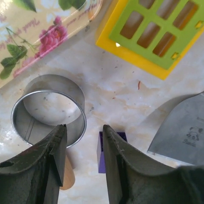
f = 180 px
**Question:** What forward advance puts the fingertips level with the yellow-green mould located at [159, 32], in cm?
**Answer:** 4 cm.

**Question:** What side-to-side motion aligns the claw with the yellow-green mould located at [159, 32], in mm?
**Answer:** Maybe 53 mm right.

